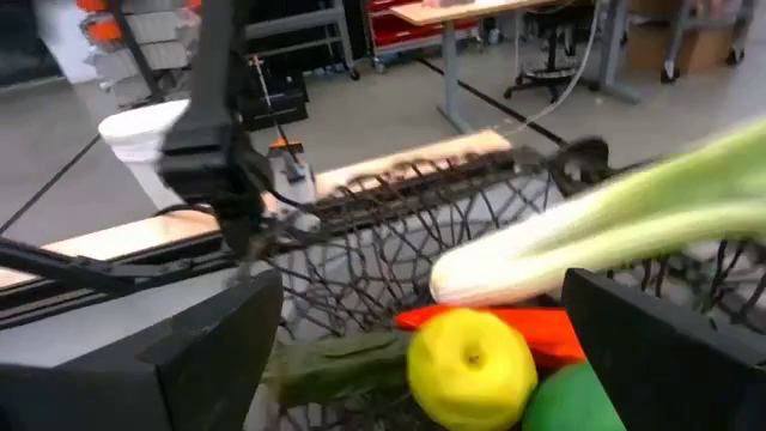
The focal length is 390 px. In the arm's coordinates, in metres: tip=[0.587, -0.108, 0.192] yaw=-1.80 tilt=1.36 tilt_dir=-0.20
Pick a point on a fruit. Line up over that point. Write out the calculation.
Fruit: pixel (472, 372)
Going straight down, the gripper lands: below the picture
Gap right in the picture ≈ 0.018 m
Gap up in the picture ≈ 0.043 m
Picture right, in the arm's axes = (cos(yaw), sin(yaw)) = (cos(-1.80), sin(-1.80)) = (-0.227, -0.974)
Picture up, in the arm's axes = (-sin(yaw), cos(yaw)) = (0.974, -0.227)
Move = gap right × picture right + gap up × picture up = 0.018 × (-0.227, -0.974) + 0.043 × (0.974, -0.227) = (0.038, -0.027) m
Goal = tip + move = (0.587, -0.108) + (0.038, -0.027) = (0.625, -0.135) m
Length of the move = √(0.038² + (-0.027)²) = 0.047 m
Lined up before the move (within 0.02 m)? 0.047 ≥ 0.02, so no
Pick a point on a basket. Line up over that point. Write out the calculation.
Basket: pixel (402, 213)
Going straight down, the gripper lands: below the picture
Gap right in the picture ≈ -0.016 m
Gap up in the picture ≈ 0.293 m
Picture right, in the arm's axes = (cos(yaw), sin(yaw)) = (cos(-1.80), sin(-1.80)) = (-0.227, -0.974)
Picture up, in the arm's axes = (-sin(yaw), cos(yaw)) = (0.974, -0.227)
Move = gap right × picture right + gap up × picture up = -0.016 × (-0.227, -0.974) + 0.293 × (0.974, -0.227) = (0.289, -0.051) m
Goal = tip + move = (0.587, -0.108) + (0.289, -0.051) = (0.876, -0.159) m
Length of the move = √(0.289² + (-0.051)²) = 0.293 m
Lined up before the move (within 0.02 m)? 0.293 ≥ 0.02, so no
